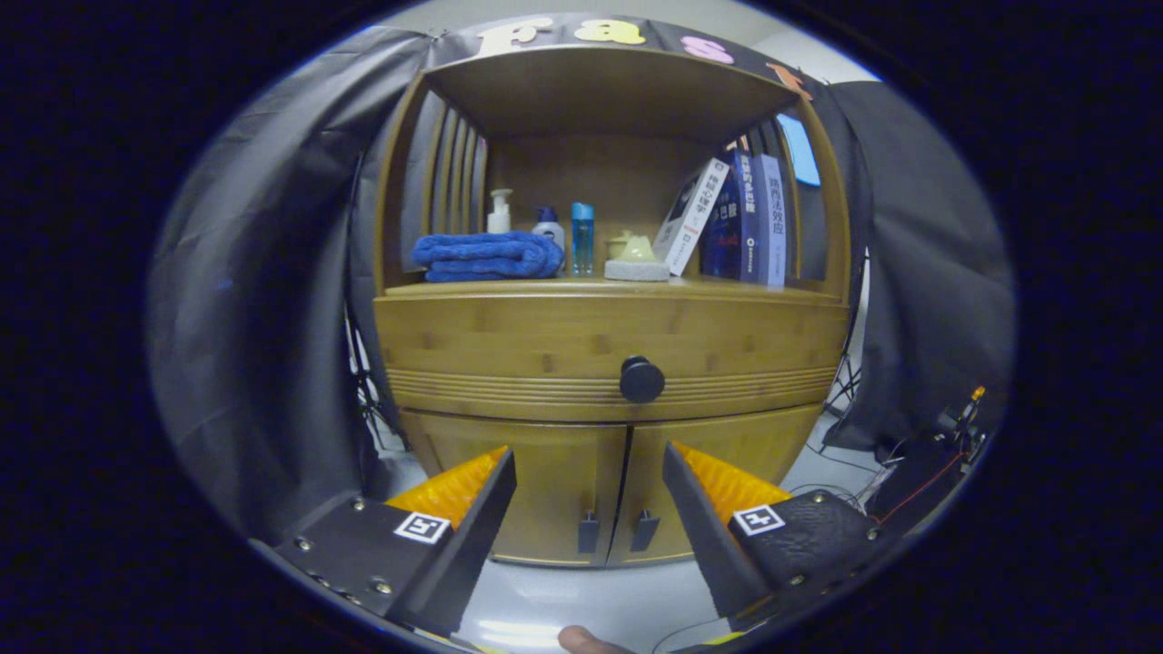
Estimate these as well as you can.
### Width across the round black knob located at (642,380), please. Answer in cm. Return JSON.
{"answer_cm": 3.8}

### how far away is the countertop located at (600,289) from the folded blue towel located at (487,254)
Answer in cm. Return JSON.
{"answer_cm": 13.9}

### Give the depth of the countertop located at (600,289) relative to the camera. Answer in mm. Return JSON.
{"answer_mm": 261}

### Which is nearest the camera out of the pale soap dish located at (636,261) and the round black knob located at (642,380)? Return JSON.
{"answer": "round black knob"}

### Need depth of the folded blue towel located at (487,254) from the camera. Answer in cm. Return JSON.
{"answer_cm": 30.2}

